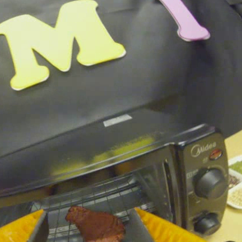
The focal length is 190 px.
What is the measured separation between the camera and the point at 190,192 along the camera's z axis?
16.6cm

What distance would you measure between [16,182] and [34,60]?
42.2 cm

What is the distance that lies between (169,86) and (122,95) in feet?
0.49

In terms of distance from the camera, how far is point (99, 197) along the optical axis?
33.9 cm

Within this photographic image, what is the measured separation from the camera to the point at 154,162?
0.515ft

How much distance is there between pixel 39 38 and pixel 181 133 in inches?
19.57

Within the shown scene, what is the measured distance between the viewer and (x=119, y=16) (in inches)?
20.58

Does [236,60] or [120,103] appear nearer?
[120,103]

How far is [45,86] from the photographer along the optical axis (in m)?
0.47

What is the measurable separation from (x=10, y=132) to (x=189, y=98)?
1.778 ft

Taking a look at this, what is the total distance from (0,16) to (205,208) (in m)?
0.74

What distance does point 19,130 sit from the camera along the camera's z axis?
17.52 inches

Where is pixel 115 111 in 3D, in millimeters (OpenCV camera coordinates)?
(-16, -28, 510)

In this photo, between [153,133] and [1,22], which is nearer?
[153,133]

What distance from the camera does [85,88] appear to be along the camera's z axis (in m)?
0.49

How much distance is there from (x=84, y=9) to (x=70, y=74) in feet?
0.91

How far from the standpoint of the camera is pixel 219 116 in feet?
2.04

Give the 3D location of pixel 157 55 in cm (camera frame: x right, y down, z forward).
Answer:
(11.7, -23.3, 54.1)

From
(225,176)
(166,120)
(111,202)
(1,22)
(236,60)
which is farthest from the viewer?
(236,60)

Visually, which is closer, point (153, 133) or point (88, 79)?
point (153, 133)

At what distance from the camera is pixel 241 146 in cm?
46.6

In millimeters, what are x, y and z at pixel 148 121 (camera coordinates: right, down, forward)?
(40, 1, 268)

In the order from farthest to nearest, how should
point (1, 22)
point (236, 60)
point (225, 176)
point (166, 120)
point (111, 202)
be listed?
point (236, 60)
point (1, 22)
point (111, 202)
point (166, 120)
point (225, 176)
